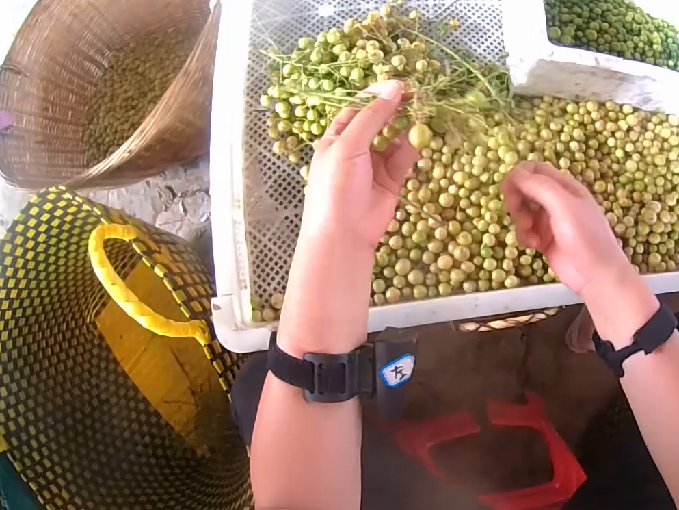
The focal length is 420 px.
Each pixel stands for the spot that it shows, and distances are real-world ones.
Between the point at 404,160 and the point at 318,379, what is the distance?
0.175 metres

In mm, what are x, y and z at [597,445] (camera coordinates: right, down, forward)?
(593, 444, 777)

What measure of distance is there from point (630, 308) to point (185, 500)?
916mm

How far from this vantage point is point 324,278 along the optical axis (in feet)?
0.963

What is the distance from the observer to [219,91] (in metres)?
0.493

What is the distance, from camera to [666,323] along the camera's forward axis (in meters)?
0.254

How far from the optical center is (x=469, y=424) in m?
0.739

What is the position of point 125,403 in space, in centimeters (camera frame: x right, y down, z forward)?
(-57.0, 33.7, 92.8)

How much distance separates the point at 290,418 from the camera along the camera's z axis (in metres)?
0.298

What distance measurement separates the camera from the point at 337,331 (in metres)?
0.301

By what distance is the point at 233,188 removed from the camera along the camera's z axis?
489 millimetres

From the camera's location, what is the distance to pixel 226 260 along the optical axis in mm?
467

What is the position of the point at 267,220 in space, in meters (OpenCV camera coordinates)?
(-0.089, -0.042, 0.506)

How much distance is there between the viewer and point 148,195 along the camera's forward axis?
106.2 centimetres

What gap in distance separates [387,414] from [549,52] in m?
0.828
